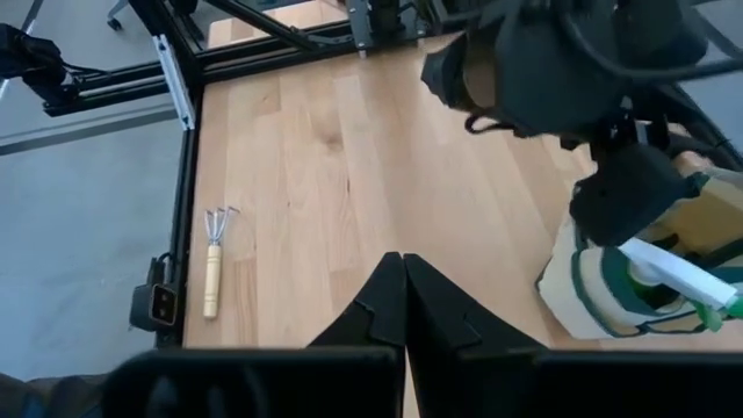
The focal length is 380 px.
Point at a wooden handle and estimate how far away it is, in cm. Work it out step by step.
Location: (215, 250)
Edge pixels: (210, 318), (215, 245)
Size in pixels = sqrt((215 - 210)^2 + (318 - 245)^2) = 73 px
True size: about 9.6 cm
Depth = focal length * true size / size in pixels = 380 * 9.6 / 73 = 50.0 cm
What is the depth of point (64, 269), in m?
1.538
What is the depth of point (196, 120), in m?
0.647
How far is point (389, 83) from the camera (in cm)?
63.6
